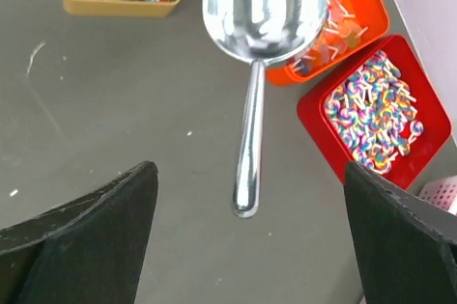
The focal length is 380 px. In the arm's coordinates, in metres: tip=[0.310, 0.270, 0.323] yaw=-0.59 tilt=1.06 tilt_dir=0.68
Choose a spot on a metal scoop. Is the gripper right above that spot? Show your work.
Metal scoop: at (263, 4)
Going straight down, the gripper lands at: (123, 162)
Gap right in the image ≈ 0.012 m
Gap up in the image ≈ 0.074 m
Image right, in the arm's axes = (cos(yaw), sin(yaw)) = (cos(-0.59), sin(-0.59)) = (0.831, -0.556)
Image up, in the arm's axes = (-sin(yaw), cos(yaw)) = (0.556, 0.831)
Move = gap right × image right + gap up × image up = 0.012 × (0.831, -0.556) + 0.074 × (0.556, 0.831) = (0.051, 0.055) m
Target = tip + move = (0.310, 0.270) + (0.051, 0.055) = (0.361, 0.325) m
Distance to move = √(0.051² + 0.055²) = 0.075 m
Lined up (within 0.02 m)? 0.075 ≥ 0.02, so no
